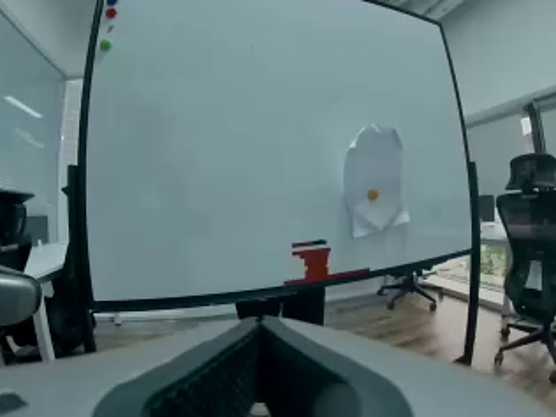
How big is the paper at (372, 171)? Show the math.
Physical span ≈ 28.6 cm
Endpoints: (368, 127), (379, 231)
Apparent span = √((379 − 368)² + (231 − 127)²) = 105 px
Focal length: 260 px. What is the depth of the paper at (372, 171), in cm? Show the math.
Depth = focal length × physical span / apparent span = 260 × 28.6 / 105 = 70.8 cm
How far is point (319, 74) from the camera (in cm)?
70.0
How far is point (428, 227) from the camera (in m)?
0.752
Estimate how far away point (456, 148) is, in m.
0.809
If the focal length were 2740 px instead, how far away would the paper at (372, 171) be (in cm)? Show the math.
Depth = focal length × physical span / apparent span = 2740 × 28.6 / 105 = 746.3 cm
